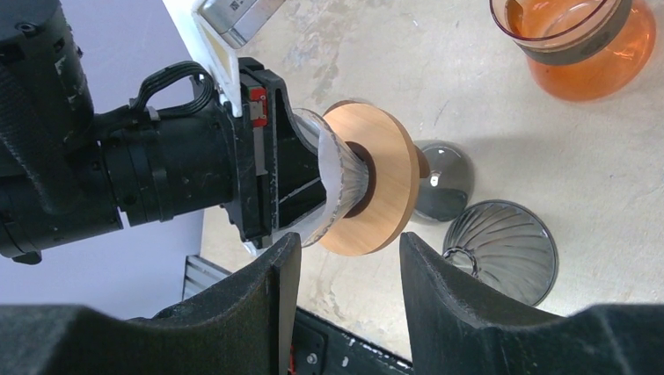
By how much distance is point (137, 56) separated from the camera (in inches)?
25.78

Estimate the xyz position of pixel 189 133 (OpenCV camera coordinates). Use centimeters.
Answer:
(-7.2, -2.8, 20.0)

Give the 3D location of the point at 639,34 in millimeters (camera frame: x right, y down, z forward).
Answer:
(225, -112, 267)

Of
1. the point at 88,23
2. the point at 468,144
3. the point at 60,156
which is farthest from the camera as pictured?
the point at 88,23

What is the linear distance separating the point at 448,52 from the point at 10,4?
1.196ft

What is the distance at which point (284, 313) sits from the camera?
0.112 m

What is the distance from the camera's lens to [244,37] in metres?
0.179

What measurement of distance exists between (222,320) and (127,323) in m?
0.024

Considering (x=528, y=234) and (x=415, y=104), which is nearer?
(x=528, y=234)

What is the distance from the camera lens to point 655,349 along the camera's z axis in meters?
0.030

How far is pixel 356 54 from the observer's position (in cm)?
49.0

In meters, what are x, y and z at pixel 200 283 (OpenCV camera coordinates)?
(-0.249, 0.182, 0.732)

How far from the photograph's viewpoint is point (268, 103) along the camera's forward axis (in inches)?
7.69

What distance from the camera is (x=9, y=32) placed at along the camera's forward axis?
12.4 centimetres

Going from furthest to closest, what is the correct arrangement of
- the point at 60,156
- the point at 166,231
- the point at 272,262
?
the point at 166,231 > the point at 60,156 > the point at 272,262

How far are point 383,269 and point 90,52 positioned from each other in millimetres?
551

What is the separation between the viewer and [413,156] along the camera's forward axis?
10.40 inches

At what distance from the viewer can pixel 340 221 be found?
30.4cm

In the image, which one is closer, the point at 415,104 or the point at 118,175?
the point at 118,175

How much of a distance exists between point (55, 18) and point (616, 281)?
37.8 cm

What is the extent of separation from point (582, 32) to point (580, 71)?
0.058m

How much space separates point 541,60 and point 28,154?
0.292 meters

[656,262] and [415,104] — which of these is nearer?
[656,262]
